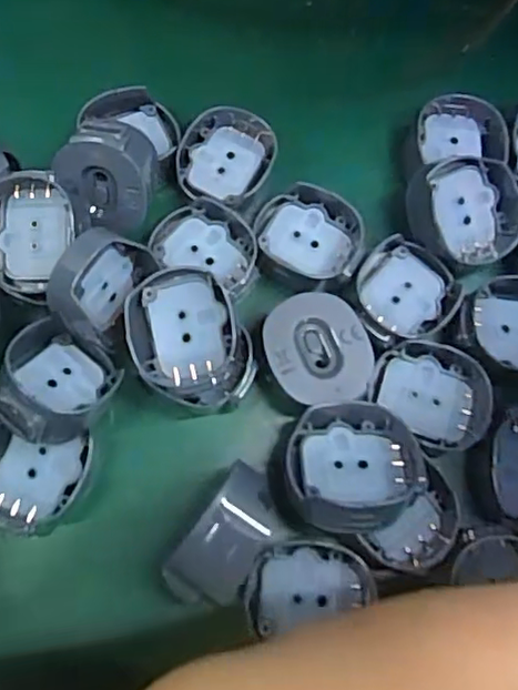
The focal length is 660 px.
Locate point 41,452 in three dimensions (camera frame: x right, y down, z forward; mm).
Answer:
(-51, 25, 153)

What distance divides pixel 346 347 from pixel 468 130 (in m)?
0.08

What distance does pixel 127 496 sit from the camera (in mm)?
165

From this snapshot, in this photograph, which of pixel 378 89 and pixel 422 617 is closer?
pixel 422 617

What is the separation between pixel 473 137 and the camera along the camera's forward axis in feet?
0.61

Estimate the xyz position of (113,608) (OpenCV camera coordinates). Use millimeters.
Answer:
(-34, 60, 158)

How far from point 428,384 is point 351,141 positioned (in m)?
0.07

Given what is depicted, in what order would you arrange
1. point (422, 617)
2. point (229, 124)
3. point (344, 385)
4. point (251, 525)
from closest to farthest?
1. point (422, 617)
2. point (251, 525)
3. point (344, 385)
4. point (229, 124)

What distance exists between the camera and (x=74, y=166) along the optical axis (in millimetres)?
156

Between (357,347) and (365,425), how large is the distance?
18 mm

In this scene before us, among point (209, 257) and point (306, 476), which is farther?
point (209, 257)

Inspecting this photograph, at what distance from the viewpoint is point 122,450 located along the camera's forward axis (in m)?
0.17

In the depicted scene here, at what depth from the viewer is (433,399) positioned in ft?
0.55

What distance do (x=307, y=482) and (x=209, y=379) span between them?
0.101ft

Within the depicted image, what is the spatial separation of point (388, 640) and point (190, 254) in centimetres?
10.9

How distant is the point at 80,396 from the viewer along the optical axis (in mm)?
151

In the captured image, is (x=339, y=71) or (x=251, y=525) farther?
(x=339, y=71)

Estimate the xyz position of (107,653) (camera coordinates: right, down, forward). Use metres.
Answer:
(-0.035, 0.069, 0.154)

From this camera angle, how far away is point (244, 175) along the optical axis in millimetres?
176

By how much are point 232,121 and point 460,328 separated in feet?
0.27

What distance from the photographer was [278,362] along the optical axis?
6.21 inches

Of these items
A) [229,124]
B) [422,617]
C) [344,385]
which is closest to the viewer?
[422,617]

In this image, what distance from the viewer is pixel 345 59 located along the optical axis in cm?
19.8
